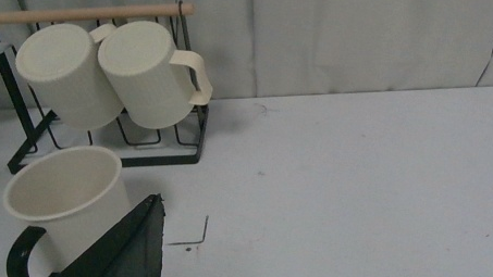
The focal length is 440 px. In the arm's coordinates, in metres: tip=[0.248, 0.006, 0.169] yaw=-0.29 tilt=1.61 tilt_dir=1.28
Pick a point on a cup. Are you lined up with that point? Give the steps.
Cup: at (140, 61)
Where the gripper would land if lowered vertically: below the picture
Offset right in the picture: about -0.157 m
Offset up in the picture: about 0.313 m
Picture right, in the arm's axes = (cos(yaw), sin(yaw)) = (cos(-0.29), sin(-0.29)) = (0.958, -0.286)
Picture up, in the arm's axes = (-sin(yaw), cos(yaw)) = (0.286, 0.958)
Move = offset right * picture right + offset up * picture up = -0.157 * (0.958, -0.286) + 0.313 * (0.286, 0.958) = (-0.061, 0.345) m
Goal = tip + move = (0.248, 0.006) + (-0.061, 0.345) = (0.187, 0.351) m
Distance to move = sqrt((-0.061)^2 + 0.345^2) = 0.350 m
Lined up (within 0.02 m)? 0.350 >= 0.02, so no
